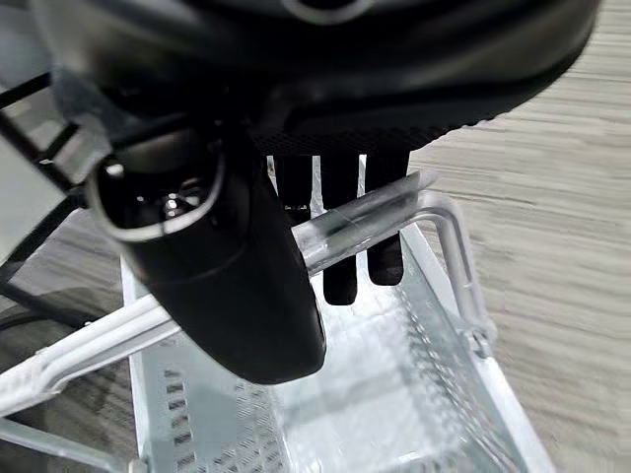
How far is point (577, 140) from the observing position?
0.809 meters

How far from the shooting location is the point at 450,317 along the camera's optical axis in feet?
0.601

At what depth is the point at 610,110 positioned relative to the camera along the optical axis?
2.786 ft

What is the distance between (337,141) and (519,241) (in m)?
0.748

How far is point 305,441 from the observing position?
343 mm

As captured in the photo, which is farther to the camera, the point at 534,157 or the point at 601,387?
the point at 534,157

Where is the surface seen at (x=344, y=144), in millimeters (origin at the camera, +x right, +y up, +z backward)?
(7, 25, -73)

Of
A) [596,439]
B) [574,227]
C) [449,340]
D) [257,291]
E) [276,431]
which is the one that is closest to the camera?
[257,291]

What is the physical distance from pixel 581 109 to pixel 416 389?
1.017 metres

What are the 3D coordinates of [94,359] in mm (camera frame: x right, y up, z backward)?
(-97, -51, -132)

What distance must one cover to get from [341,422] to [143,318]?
30.8cm

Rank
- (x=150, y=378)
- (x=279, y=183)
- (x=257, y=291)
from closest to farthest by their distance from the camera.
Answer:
(x=257, y=291) → (x=279, y=183) → (x=150, y=378)

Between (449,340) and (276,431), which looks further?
(276,431)

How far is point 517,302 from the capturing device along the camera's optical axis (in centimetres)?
59.2

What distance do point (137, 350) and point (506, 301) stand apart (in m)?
0.660

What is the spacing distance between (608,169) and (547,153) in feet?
0.456

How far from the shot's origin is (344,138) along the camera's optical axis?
0.070 metres

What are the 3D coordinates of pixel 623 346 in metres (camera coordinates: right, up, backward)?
(0.544, -0.179, -0.514)

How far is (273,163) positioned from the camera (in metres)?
0.114

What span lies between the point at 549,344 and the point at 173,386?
621 millimetres

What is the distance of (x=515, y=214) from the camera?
71.0 centimetres

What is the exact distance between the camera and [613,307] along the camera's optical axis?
1.812 ft

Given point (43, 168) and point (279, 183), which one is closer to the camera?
point (279, 183)
